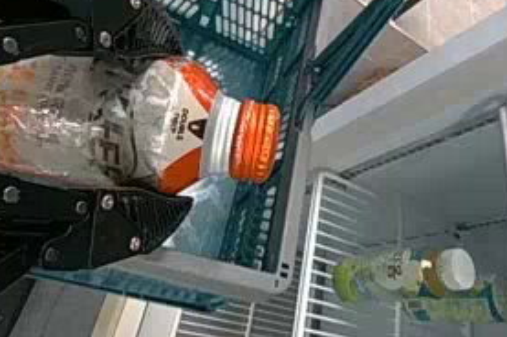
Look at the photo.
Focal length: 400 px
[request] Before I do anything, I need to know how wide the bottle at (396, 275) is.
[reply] 5.2 cm
